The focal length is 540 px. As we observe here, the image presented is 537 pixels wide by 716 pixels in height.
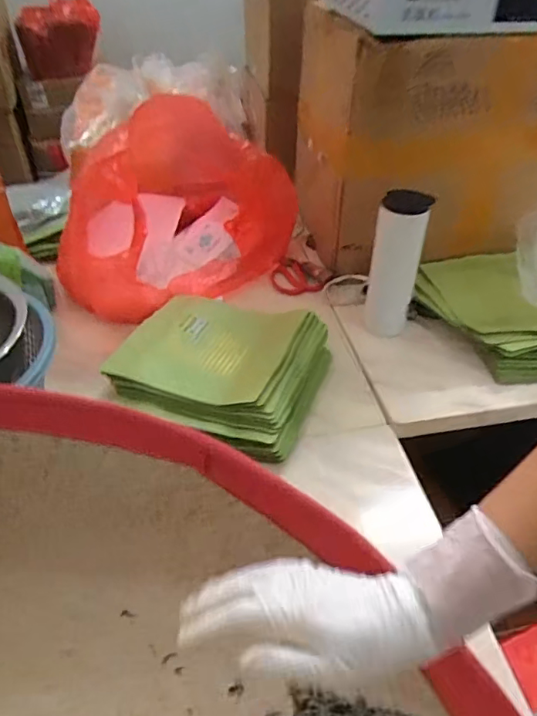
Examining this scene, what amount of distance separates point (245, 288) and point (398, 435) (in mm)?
377

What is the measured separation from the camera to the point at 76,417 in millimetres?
510

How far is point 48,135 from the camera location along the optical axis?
241.2 centimetres

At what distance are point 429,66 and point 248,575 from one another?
716 mm

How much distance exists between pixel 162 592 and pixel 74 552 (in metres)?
0.095

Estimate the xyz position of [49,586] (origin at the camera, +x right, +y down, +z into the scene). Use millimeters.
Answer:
(-210, 220, 517)

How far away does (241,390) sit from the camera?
72.9 cm

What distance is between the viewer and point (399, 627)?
0.333m

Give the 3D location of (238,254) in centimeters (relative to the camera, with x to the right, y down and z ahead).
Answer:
(-5.6, -19.0, 98.6)

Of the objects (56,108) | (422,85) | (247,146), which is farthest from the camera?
(56,108)

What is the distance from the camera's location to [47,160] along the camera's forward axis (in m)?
2.556

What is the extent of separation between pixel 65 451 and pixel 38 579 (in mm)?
124

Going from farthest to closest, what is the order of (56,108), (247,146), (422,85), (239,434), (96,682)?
(56,108) → (247,146) → (422,85) → (239,434) → (96,682)

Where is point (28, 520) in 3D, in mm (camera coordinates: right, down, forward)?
(-234, 158, 523)

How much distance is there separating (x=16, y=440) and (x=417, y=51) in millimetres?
698

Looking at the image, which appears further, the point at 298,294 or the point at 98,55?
the point at 98,55

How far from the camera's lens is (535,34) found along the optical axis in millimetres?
778

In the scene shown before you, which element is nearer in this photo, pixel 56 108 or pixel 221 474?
pixel 221 474

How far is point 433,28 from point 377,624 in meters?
0.752

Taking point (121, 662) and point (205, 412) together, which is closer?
point (121, 662)

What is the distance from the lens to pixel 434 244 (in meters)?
0.959

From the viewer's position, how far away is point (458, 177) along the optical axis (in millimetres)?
892

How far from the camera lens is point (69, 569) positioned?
525 millimetres
